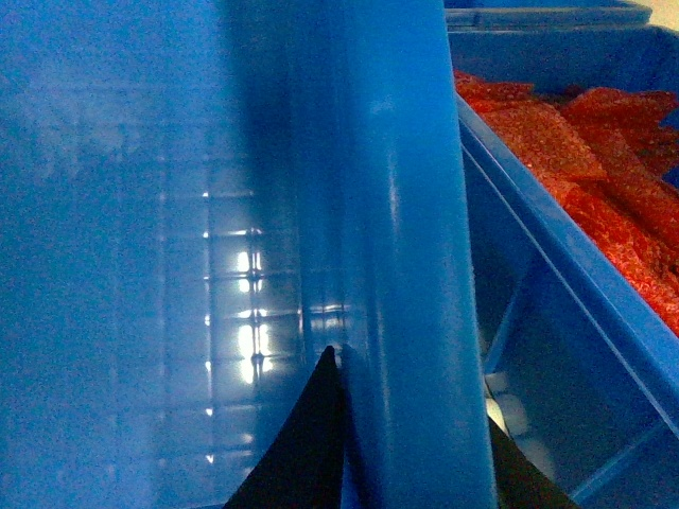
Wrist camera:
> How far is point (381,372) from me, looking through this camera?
6.1 centimeters
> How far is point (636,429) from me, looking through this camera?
17.5 centimeters
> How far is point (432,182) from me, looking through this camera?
6.2 centimeters
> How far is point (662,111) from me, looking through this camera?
48.0 centimeters
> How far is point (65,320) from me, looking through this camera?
19.9 centimeters
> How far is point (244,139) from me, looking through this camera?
22.3 centimeters
